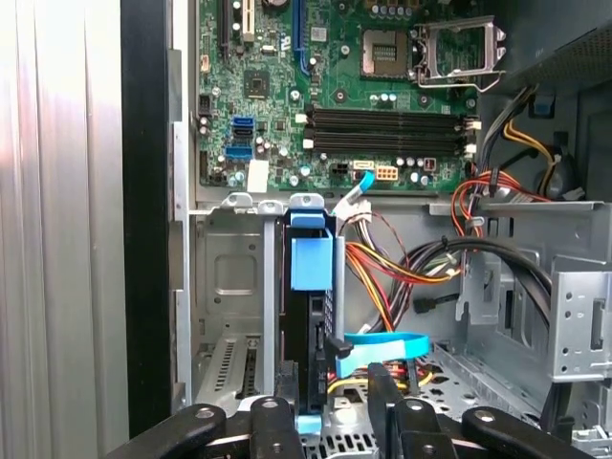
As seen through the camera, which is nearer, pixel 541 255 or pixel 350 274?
pixel 541 255

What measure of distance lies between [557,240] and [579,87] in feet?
0.597

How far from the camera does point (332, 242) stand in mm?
193

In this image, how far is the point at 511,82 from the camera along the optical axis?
32.1 centimetres

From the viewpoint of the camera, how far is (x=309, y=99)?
32.6cm

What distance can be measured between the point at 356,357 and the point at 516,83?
293mm

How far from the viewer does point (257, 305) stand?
347 mm

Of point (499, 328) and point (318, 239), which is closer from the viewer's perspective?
point (318, 239)

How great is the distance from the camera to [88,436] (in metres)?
0.344

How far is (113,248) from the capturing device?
33.5cm

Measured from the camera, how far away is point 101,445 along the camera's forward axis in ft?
1.133

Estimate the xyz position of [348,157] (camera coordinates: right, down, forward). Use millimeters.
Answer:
(37, -68, 332)

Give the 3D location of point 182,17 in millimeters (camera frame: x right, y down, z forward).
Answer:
(-56, -98, 169)

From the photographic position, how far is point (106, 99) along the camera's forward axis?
32.6cm

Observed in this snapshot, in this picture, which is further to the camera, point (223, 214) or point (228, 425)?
point (223, 214)

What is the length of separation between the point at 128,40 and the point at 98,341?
0.910 ft

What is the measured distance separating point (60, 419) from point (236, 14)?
38.8cm

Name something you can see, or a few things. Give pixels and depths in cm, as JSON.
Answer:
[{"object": "disk", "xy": [311, 316], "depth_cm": 19.7}, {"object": "motherboard", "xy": [344, 86], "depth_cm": 32.9}]
